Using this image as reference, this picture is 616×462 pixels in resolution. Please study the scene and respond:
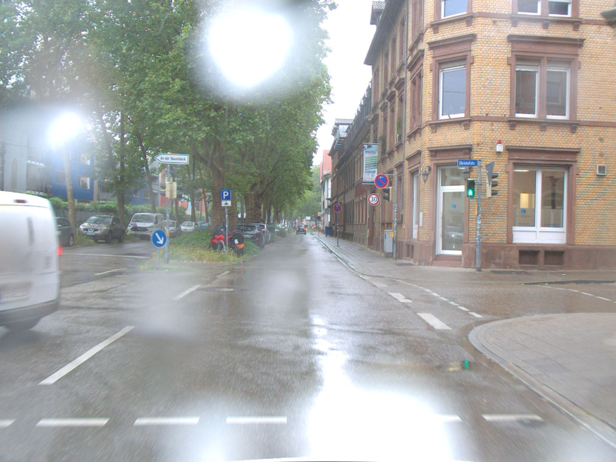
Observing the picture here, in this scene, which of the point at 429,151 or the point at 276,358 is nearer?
the point at 276,358

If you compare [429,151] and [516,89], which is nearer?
[429,151]

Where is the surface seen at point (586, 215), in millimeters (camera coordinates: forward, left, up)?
(21107, -9568, 521)

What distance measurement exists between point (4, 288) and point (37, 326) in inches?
38.4

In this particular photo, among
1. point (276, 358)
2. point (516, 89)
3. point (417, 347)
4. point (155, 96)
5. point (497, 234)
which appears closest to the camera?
point (276, 358)

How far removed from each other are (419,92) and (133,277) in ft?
41.0

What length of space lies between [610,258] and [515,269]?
11.5 ft

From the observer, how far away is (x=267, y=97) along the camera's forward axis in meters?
29.4

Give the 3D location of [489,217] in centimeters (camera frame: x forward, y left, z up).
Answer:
(2082, -612, 44)

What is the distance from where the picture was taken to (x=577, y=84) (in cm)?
2100

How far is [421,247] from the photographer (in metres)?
22.2

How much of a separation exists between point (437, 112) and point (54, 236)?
16.5 metres

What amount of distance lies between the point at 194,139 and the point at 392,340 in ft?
71.3

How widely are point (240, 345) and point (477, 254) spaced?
47.6 feet

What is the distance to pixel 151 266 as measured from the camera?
21.6 m

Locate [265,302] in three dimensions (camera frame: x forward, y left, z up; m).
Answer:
(11.36, 0.76, -1.25)

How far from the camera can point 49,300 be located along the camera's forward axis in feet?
25.4

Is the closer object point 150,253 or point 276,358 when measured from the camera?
point 276,358

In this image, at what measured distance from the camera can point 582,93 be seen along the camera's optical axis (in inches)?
830

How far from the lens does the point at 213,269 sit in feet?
87.6

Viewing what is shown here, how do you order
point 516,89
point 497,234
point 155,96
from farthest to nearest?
point 155,96 > point 516,89 > point 497,234

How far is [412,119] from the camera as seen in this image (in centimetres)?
2513

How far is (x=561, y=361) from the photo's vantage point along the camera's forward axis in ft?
22.4
